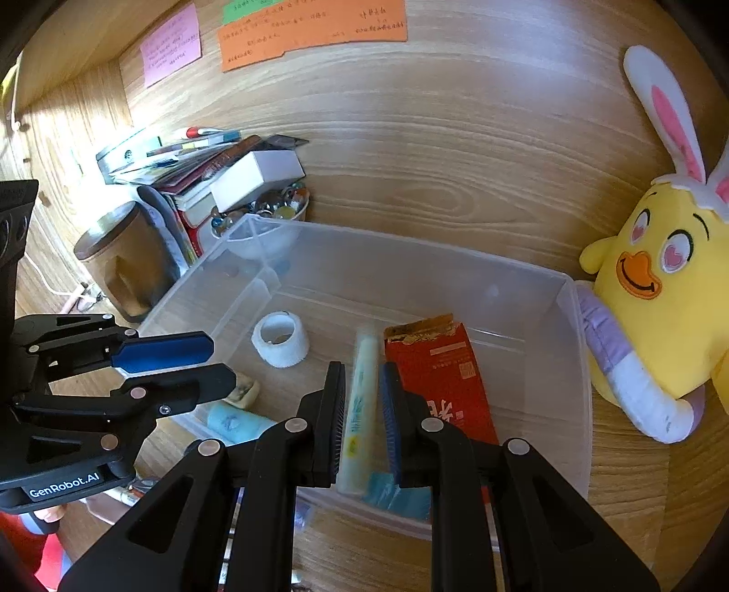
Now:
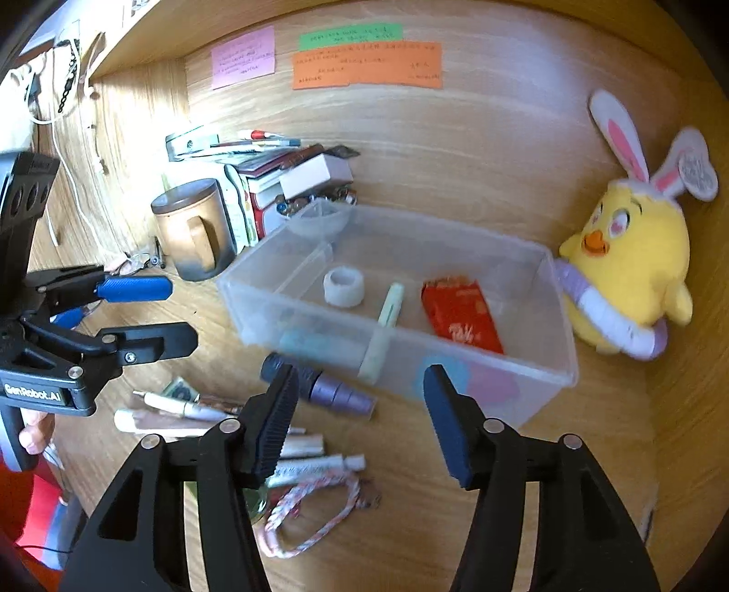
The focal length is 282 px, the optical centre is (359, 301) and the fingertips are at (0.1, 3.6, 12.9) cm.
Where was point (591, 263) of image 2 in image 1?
[633, 308]
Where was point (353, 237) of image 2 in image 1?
[303, 256]
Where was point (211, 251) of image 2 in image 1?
[134, 295]
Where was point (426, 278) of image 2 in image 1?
[394, 318]
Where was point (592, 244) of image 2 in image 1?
[635, 277]
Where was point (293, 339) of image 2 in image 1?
[221, 420]
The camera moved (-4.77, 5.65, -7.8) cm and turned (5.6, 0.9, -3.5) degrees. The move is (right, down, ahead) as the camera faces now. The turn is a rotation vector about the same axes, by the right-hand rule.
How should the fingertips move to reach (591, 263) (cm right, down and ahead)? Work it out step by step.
In image 1: (633, 308)
Lens distortion: too large to triangulate
Depth ≈ 19.0 cm
Right of the camera ≈ 21.1 cm
Down from the camera ≈ -3.5 cm
Offset = (right, down, depth) − fingertips = (21.1, -3.5, 19.0) − (0.1, 3.6, 12.9) = (21.0, -7.1, 6.1) cm
Would the fingertips close on that exact spot? no
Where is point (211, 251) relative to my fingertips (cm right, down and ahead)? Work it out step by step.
In image 1: (134, 295)
Lens distortion: too large to triangulate
Depth ≈ 27.2 cm
Right of the camera ≈ -16.1 cm
Down from the camera ≈ -5.4 cm
Offset = (right, down, depth) − fingertips = (-16.1, -5.4, 27.2) − (0.1, 3.6, 12.9) = (-16.2, -9.0, 14.3) cm
Would the fingertips close on that exact spot? no
